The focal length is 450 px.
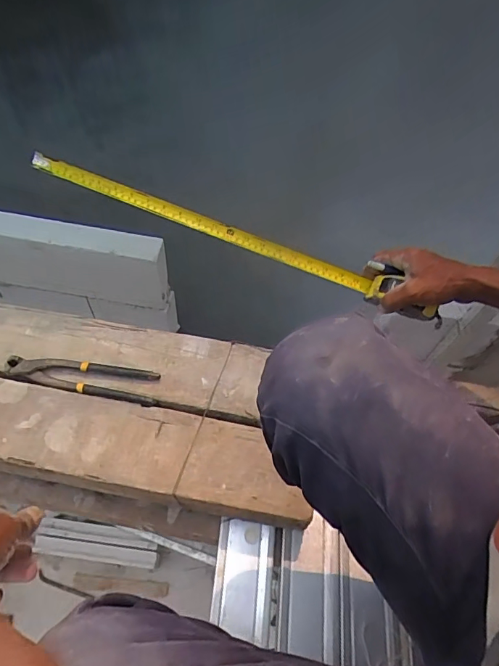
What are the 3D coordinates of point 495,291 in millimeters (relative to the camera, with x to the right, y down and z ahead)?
(292, -49, 529)

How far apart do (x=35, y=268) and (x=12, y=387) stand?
605 mm

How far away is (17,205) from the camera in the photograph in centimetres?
179.9

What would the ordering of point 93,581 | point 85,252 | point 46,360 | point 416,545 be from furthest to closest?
point 93,581
point 85,252
point 46,360
point 416,545

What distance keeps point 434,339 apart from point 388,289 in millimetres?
517

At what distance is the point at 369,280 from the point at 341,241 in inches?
31.69

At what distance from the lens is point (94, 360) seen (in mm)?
679

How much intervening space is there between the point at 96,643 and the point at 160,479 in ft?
1.009

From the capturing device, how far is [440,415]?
326 millimetres

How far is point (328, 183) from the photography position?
1159 millimetres

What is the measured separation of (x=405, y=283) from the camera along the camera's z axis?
57.8 cm

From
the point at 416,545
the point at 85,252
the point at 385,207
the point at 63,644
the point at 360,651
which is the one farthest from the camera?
the point at 385,207

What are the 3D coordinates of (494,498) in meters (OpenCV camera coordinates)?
(0.182, 0.123, 0.332)

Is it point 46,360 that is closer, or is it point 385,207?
point 46,360

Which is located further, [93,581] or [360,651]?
[93,581]

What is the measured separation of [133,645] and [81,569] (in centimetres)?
229.8

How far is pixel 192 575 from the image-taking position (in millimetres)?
2269

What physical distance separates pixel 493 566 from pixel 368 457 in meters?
0.117

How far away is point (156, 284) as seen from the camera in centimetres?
112.0

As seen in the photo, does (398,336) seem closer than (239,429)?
No

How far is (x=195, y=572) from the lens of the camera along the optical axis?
2269 millimetres

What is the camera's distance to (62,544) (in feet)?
6.950

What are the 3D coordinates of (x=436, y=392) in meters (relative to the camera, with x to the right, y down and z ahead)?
(0.141, 0.045, 0.337)
